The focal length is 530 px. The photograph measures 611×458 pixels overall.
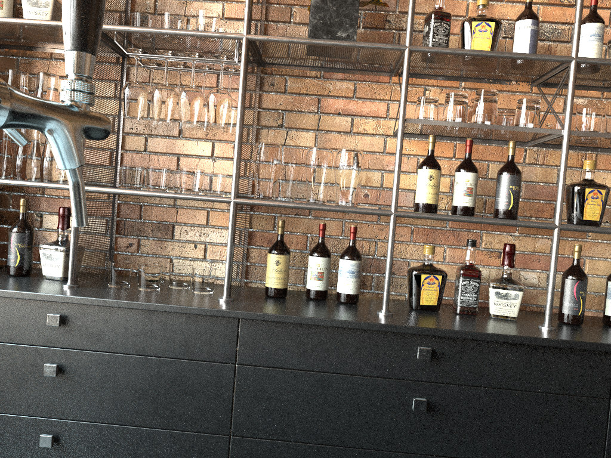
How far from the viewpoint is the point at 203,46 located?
212cm

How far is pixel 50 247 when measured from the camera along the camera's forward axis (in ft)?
6.53

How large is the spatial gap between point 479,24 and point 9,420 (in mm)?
2152

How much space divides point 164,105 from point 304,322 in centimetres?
91

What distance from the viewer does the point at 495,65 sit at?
77.4 inches

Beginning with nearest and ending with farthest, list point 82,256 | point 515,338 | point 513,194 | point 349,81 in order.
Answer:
point 515,338
point 513,194
point 82,256
point 349,81

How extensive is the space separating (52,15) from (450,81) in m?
1.57

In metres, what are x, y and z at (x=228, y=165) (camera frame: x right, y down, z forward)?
(-0.32, -0.27, 2.22)

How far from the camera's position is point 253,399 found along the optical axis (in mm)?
1761

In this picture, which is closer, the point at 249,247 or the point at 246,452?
the point at 246,452

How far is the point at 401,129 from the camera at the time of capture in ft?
5.98

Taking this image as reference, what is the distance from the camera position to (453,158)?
2200mm

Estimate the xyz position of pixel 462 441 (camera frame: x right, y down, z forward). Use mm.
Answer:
(516, 699, 1738)

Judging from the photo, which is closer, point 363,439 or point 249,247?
point 363,439

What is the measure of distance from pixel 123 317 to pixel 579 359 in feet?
4.92

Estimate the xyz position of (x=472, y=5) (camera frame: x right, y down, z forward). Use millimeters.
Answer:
(681, -916, 2162)

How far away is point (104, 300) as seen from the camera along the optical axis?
1.73 meters

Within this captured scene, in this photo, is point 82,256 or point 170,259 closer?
point 82,256

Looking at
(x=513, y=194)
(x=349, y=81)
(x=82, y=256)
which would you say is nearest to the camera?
(x=513, y=194)

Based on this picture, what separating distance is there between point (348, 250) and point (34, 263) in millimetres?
1356

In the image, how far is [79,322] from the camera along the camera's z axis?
1776 mm

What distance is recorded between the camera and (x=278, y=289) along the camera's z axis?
200 centimetres

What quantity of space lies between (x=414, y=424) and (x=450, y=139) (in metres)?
1.12
